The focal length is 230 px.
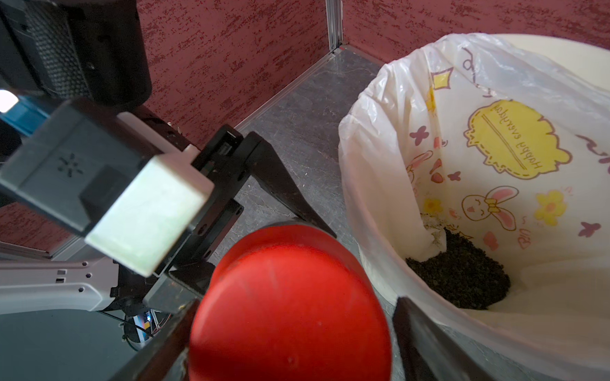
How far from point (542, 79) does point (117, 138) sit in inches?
12.22

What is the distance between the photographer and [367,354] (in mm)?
75

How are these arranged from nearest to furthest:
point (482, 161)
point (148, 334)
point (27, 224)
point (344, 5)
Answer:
point (482, 161), point (148, 334), point (27, 224), point (344, 5)

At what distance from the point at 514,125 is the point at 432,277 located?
216mm

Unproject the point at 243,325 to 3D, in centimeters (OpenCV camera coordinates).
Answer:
(-1.9, 3.8, 7.1)

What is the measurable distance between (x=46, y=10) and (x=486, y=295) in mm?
484

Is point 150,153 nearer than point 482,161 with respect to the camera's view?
Yes

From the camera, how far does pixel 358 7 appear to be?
2.080 feet

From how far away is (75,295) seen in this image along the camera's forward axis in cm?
30.8

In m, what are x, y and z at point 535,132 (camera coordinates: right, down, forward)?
(0.235, -0.056, 0.246)

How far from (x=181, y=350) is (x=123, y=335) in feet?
1.795

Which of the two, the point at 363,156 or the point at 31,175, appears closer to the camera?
the point at 31,175

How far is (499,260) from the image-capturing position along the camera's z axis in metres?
0.354

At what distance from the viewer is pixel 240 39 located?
57.0 centimetres

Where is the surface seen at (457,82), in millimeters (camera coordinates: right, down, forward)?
(156, -104, 242)

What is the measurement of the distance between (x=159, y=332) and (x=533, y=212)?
38.6 centimetres

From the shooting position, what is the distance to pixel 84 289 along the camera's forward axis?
0.314 meters

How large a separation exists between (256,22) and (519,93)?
0.570 m

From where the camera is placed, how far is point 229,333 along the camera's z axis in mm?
71

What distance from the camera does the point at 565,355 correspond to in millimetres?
134

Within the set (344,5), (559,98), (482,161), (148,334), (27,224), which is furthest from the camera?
(344,5)

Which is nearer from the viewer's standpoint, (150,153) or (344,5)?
(150,153)

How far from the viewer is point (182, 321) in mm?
80
